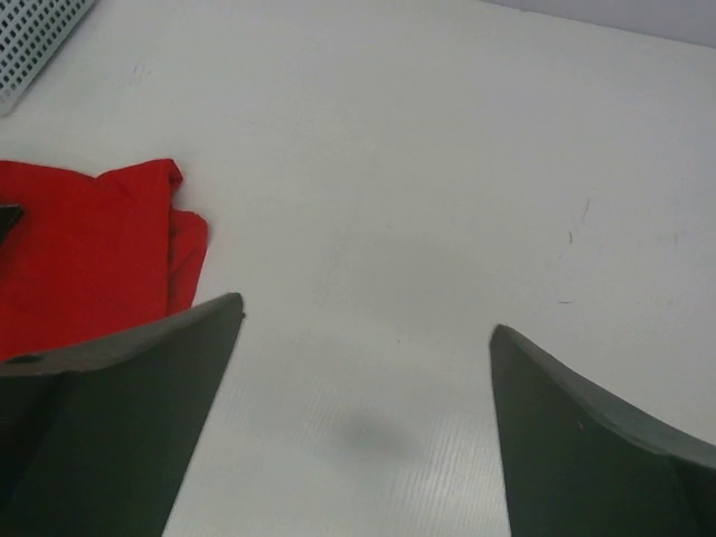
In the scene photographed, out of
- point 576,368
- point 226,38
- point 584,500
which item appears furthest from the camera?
point 226,38

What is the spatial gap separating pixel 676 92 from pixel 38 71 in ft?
2.466

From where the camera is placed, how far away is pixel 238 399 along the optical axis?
1.248 ft

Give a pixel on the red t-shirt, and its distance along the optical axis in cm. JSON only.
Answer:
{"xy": [90, 257], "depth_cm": 39.9}

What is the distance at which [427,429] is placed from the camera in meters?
0.370

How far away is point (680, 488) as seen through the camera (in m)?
0.060

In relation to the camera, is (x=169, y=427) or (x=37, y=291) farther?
(x=37, y=291)

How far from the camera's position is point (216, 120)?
48.6 centimetres

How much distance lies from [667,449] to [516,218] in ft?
1.304

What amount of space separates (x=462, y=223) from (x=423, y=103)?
15.8 centimetres

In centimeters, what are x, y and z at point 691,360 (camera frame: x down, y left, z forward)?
(7.2, -28.7, 39.0)

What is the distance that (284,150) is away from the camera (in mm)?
471

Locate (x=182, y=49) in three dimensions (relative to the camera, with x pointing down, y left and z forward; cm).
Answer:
(-28.5, 23.3, 52.7)

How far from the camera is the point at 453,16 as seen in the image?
54.5cm

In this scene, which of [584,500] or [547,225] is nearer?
[584,500]

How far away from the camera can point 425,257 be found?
426 millimetres

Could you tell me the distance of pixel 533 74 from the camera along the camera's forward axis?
51.0cm

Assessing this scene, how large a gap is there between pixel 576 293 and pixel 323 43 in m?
0.411
